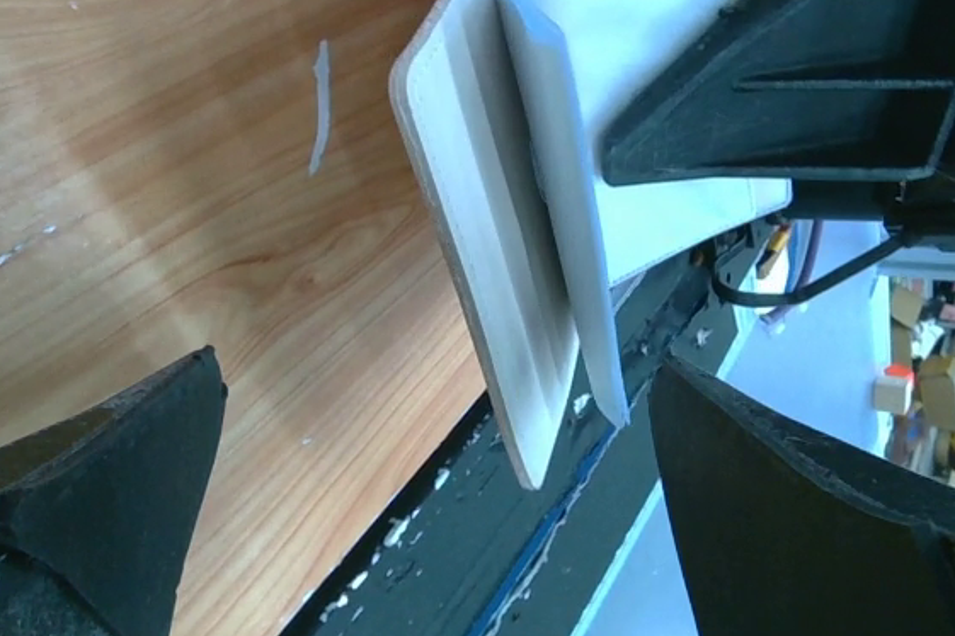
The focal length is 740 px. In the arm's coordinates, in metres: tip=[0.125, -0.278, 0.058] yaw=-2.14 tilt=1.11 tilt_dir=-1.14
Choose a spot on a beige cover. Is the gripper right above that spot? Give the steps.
Beige cover: pixel (501, 244)
Where the gripper would land: (282, 347)
Offset right in the picture ≈ 0.010 m
Offset up in the picture ≈ 0.025 m
Picture right, in the arm's axes = (cos(yaw), sin(yaw)) = (cos(-2.14), sin(-2.14)) = (-0.539, -0.842)
Picture up, in the arm's axes = (-sin(yaw), cos(yaw)) = (0.842, -0.539)
Move = offset right · picture right + offset up · picture up = 0.010 · (-0.539, -0.842) + 0.025 · (0.842, -0.539) = (0.016, -0.022) m
New position = tip + move = (0.125, -0.278) + (0.016, -0.022) = (0.141, -0.300) m
Length of the move = √(0.016² + (-0.022)²) = 0.027 m
Lined up (within 0.02 m)? 0.027 ≥ 0.02, so no
